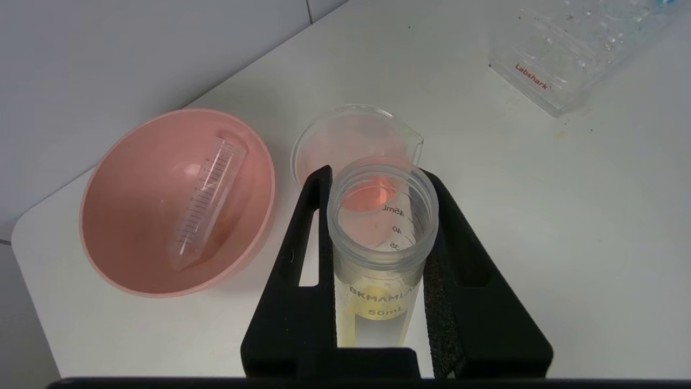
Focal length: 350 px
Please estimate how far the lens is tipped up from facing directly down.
roughly 21°

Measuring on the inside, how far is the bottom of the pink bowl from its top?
roughly 70mm

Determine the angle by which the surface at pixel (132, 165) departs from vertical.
roughly 21°

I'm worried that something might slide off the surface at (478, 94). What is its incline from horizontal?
roughly 0°

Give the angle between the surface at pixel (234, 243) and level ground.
roughly 28°

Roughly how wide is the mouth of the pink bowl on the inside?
roughly 142mm

